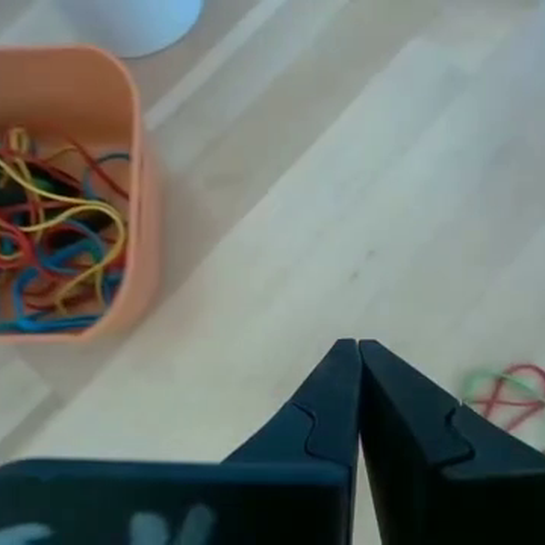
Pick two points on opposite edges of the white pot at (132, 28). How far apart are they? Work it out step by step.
True span ≈ 7.1 cm
Edge pixels: (76, 28), (191, 28)
Span in pixels = 191 − 76 = 115 px
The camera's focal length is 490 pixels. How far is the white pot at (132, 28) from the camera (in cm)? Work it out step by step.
Distance from the camera = focal length × true span / span in pixels = 490 × 7.1 / 115 = 30.3 cm
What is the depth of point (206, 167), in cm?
30.6
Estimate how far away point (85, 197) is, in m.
0.295
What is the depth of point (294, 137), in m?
0.309
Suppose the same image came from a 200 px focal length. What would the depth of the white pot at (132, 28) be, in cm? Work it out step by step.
Distance from the camera = focal length × true span / span in pixels = 200 × 7.1 / 115 = 12.3 cm
